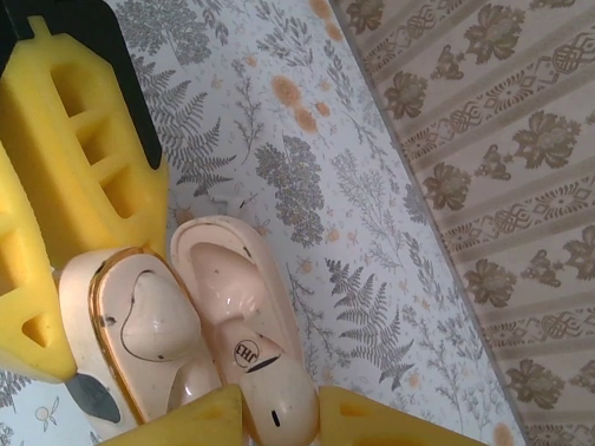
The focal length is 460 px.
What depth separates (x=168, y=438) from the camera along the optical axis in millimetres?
69

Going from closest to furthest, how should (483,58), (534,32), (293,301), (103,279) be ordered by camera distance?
(103,279)
(293,301)
(534,32)
(483,58)

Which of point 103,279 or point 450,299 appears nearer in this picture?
point 103,279

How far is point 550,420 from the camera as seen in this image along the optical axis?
60.6 centimetres

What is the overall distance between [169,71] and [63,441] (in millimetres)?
340

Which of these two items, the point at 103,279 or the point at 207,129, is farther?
the point at 207,129

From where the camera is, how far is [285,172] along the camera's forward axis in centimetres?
50.4

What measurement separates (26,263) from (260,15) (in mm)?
552

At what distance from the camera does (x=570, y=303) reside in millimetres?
563

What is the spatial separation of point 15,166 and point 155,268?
40 mm

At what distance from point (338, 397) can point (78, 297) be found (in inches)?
2.04

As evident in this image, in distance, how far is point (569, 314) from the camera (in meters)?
0.564

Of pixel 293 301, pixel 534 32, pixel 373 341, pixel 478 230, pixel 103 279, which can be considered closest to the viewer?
pixel 103 279

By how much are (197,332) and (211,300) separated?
0.012 m

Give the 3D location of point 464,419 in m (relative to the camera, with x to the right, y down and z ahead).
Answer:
(0.195, 0.230, 0.541)

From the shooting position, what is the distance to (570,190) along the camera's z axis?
53.9cm

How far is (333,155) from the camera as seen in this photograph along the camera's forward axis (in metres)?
0.561

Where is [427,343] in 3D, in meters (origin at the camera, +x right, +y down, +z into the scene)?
(0.153, 0.143, 0.548)

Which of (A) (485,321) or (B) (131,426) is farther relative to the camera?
(A) (485,321)

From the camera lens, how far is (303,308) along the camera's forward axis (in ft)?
1.494

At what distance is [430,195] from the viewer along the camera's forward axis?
0.668 metres

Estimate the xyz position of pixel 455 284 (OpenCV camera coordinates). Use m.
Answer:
(0.209, 0.083, 0.622)

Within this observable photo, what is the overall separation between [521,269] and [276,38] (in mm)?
423
